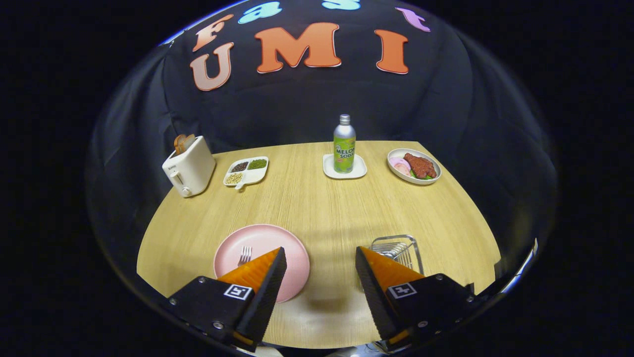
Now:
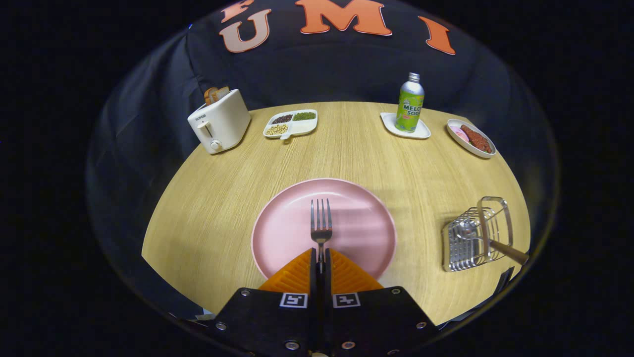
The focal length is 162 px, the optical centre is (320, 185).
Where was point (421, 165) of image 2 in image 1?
[349, 205]
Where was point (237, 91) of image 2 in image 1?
[201, 138]
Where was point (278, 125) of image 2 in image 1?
[235, 174]
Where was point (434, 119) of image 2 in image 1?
[378, 152]
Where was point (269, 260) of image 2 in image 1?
hidden
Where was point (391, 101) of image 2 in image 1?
hidden
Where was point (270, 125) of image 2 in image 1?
[229, 173]
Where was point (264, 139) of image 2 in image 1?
[224, 186]
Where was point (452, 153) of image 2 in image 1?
[387, 188]
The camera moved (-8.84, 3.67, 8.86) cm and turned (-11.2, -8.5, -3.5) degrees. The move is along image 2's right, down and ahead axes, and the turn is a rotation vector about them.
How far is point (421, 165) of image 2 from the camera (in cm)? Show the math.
Match in image 1: (349, 205)
Lens distortion: too large to triangulate
Estimated depth ~ 30.3 cm
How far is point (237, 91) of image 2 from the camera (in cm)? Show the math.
Match in image 1: (201, 138)
Lens distortion: too large to triangulate
Estimated depth ~ 38.5 cm
